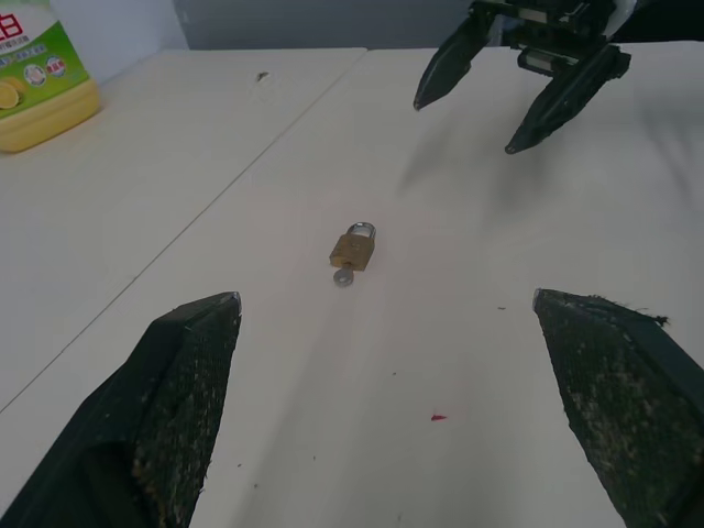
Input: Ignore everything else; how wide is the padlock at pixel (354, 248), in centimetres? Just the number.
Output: 2.4
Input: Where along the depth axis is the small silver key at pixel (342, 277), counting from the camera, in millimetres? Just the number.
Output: 268
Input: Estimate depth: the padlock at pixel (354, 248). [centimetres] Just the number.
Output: 27.6
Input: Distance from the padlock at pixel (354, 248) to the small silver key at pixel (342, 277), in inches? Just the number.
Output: 0.9
